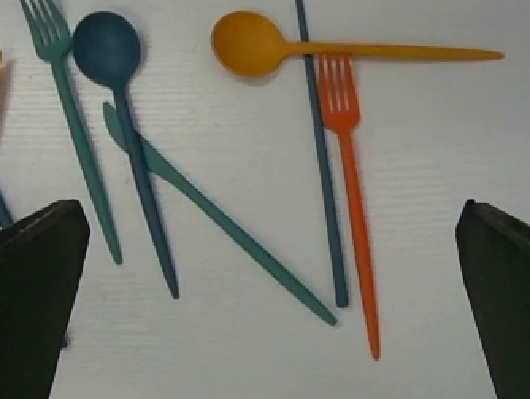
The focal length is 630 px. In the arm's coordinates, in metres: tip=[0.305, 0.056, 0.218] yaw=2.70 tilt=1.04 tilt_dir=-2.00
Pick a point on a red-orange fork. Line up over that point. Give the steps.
Red-orange fork: at (345, 148)
Spot straight below the gripper: (285, 232)
Offset right in the image ≈ 0.036 m
Offset up in the image ≈ 0.048 m
Image right, in the arm's axes = (cos(yaw), sin(yaw)) = (cos(2.70), sin(2.70)) = (-0.904, 0.427)
Image up, in the arm's axes = (-sin(yaw), cos(yaw)) = (-0.427, -0.904)
Move = offset right × image right + offset up × image up = 0.036 × (-0.904, 0.427) + 0.048 × (-0.427, -0.904) = (-0.053, -0.028) m
Target = tip + move = (0.305, 0.056) + (-0.053, -0.028) = (0.252, 0.028) m
Length of the move = √((-0.053)² + (-0.028)²) = 0.060 m
Lined up before the move (within 0.02 m)? 0.060 ≥ 0.02, so no
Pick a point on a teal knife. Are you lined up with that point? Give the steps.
Teal knife: at (226, 216)
Spot straight below the gripper: (285, 232)
Offset right in the image ≈ -0.034 m
Offset up in the image ≈ 0.009 m
Image right, in the arm's axes = (cos(yaw), sin(yaw)) = (cos(2.70), sin(2.70)) = (-0.904, 0.427)
Image up, in the arm's axes = (-sin(yaw), cos(yaw)) = (-0.427, -0.904)
Move = offset right × image right + offset up × image up = -0.034 × (-0.904, 0.427) + 0.009 × (-0.427, -0.904) = (0.027, -0.023) m
Target = tip + move = (0.305, 0.056) + (0.027, -0.023) = (0.332, 0.033) m
Length of the move = √(0.027² + (-0.023)²) = 0.035 m
Lined up (within 0.02 m)? 0.035 ≥ 0.02, so no
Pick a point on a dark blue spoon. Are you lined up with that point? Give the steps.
Dark blue spoon: at (107, 45)
Spot straight below the gripper: (285, 232)
Offset right in the image ≈ -0.105 m
Offset up in the image ≈ 0.111 m
Image right, in the arm's axes = (cos(yaw), sin(yaw)) = (cos(2.70), sin(2.70)) = (-0.904, 0.427)
Image up, in the arm's axes = (-sin(yaw), cos(yaw)) = (-0.427, -0.904)
Move = offset right × image right + offset up × image up = -0.105 × (-0.904, 0.427) + 0.111 × (-0.427, -0.904) = (0.048, -0.145) m
Target = tip + move = (0.305, 0.056) + (0.048, -0.145) = (0.353, -0.089) m
Length of the move = √(0.048² + (-0.145)²) = 0.153 m
Lined up (within 0.02 m)? 0.153 ≥ 0.02, so no
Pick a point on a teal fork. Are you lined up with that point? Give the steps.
Teal fork: at (61, 67)
Spot straight below the gripper: (285, 232)
Offset right in the image ≈ -0.136 m
Offset up in the image ≈ 0.101 m
Image right, in the arm's axes = (cos(yaw), sin(yaw)) = (cos(2.70), sin(2.70)) = (-0.904, 0.427)
Image up, in the arm's axes = (-sin(yaw), cos(yaw)) = (-0.427, -0.904)
Move = offset right × image right + offset up × image up = -0.136 × (-0.904, 0.427) + 0.101 × (-0.427, -0.904) = (0.080, -0.149) m
Target = tip + move = (0.305, 0.056) + (0.080, -0.149) = (0.385, -0.093) m
Length of the move = √(0.080² + (-0.149)²) = 0.169 m
Lined up (within 0.02 m)? 0.169 ≥ 0.02, so no
